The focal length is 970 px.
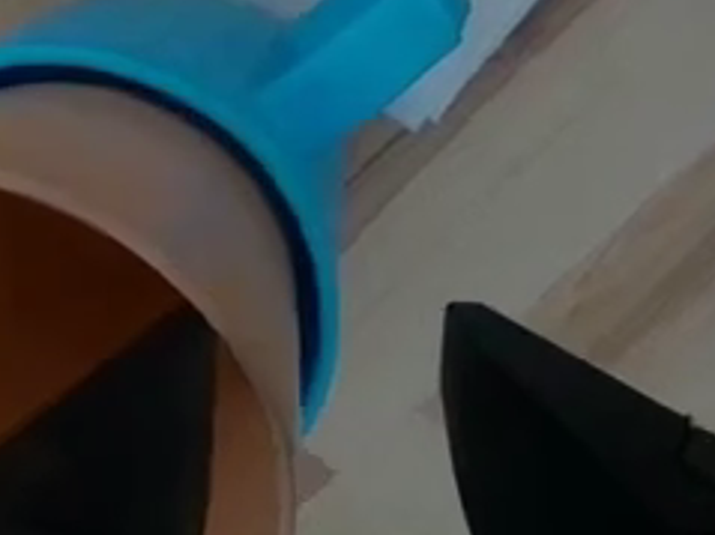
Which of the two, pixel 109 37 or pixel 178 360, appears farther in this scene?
pixel 109 37

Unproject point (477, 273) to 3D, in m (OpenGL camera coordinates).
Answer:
(0.029, -0.001, -0.247)

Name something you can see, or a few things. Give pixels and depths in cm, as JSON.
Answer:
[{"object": "bright blue mug", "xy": [195, 91], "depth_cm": 13.7}]

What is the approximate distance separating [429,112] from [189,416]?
14.7 centimetres

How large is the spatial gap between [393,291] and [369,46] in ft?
0.362

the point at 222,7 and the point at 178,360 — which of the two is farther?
the point at 222,7

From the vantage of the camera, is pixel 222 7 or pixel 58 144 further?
pixel 222 7

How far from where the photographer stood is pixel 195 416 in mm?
88

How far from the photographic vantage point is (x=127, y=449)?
6.9 centimetres

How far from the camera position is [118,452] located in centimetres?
6.9

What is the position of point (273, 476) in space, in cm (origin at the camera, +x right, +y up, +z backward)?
(-1.0, -2.4, -11.5)

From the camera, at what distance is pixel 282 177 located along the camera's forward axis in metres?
0.140

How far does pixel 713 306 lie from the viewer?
0.250 m

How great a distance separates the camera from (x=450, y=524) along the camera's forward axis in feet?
0.916

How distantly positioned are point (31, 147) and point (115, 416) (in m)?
0.048

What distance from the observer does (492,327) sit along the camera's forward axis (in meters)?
0.101

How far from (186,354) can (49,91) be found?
0.064 meters

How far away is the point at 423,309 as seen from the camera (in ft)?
0.826
